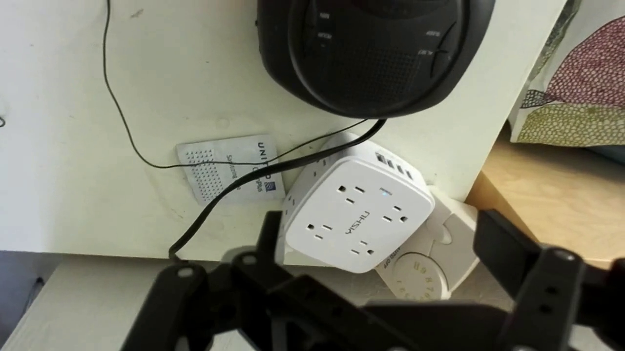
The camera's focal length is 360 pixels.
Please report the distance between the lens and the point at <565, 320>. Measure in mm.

81 millimeters

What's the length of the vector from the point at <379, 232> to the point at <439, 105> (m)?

0.112 meters

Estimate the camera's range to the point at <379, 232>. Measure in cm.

29.7 centimeters

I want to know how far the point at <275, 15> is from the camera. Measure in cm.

19.4 centimeters

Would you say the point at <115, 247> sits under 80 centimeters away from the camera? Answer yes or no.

Yes

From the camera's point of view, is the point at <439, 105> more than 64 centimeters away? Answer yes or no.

No

